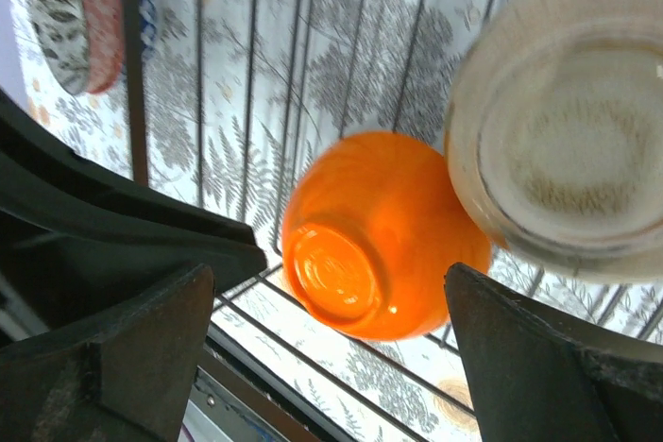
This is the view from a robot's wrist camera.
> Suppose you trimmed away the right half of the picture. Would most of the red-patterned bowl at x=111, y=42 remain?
yes
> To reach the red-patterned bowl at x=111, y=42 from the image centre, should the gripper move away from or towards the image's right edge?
away from
